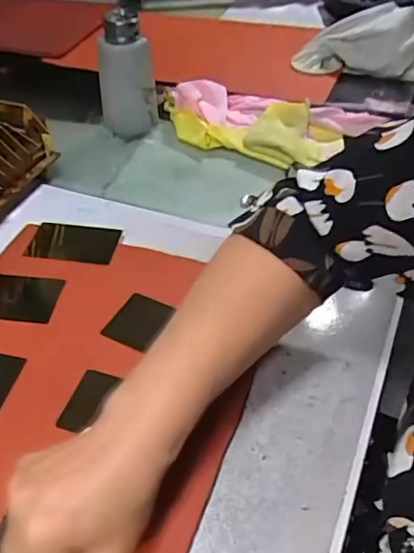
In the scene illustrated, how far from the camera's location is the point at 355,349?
0.404 meters

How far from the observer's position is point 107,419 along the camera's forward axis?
0.280 meters

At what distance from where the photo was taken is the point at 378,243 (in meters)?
0.301

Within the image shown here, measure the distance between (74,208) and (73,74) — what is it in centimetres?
30.1

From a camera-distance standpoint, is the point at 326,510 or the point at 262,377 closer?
the point at 326,510

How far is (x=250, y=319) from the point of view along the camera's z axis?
0.305 meters

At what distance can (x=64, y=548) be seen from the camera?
0.753ft

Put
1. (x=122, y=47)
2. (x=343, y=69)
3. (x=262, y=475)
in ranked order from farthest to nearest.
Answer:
1. (x=343, y=69)
2. (x=122, y=47)
3. (x=262, y=475)

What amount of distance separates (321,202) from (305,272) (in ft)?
0.134

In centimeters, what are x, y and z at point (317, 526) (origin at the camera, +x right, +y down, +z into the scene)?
(6.6, 15.2, 30.5)

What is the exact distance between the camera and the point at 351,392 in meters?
0.376

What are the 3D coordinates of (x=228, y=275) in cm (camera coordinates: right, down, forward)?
(1.2, 0.1, 31.4)

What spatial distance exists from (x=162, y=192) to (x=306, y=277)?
27.9 centimetres

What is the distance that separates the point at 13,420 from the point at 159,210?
10.77 inches

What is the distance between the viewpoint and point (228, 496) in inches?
12.45

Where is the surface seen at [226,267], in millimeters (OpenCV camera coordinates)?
(11, -5, 319)

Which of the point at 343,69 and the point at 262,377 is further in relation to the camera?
the point at 343,69

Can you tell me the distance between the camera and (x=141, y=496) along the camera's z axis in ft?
0.827

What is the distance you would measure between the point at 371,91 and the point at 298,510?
0.513 meters

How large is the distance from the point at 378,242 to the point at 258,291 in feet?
0.230

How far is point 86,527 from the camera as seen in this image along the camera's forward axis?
235 millimetres

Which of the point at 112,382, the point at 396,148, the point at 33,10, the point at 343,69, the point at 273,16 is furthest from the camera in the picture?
the point at 33,10
